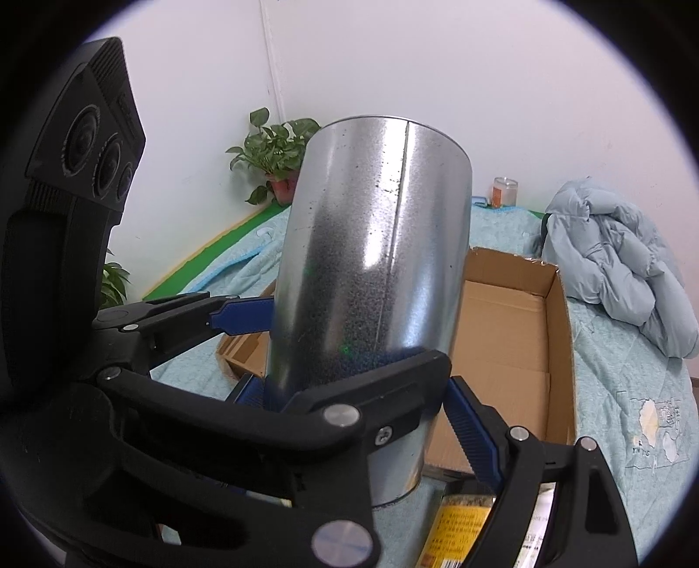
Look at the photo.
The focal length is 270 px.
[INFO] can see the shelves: no
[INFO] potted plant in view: yes
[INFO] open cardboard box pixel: 503,332
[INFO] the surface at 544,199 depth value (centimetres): 74.8
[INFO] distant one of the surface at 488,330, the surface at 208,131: surface at 208,131
